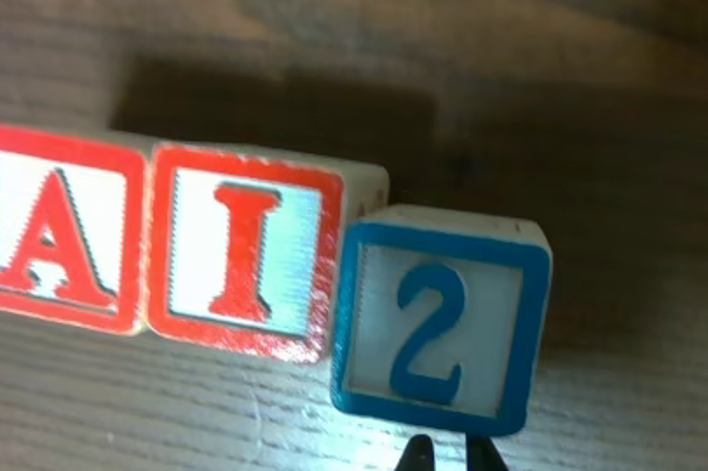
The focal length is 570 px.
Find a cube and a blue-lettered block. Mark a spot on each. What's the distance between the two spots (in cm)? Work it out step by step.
Cube: pixel (58, 184), depth ≈ 8.3 cm
Blue-lettered block: pixel (445, 276), depth ≈ 7.9 cm
Gap across the image ≈ 5.9 cm
Depth gap = 8.3 − 7.9 = 0.4 cm
Total distance = √(gap across the image² + depth gap²) = √(5.9² + 0.4²) = 5.9 cm
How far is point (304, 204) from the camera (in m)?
0.080
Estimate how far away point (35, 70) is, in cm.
11.1
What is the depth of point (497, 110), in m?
0.102
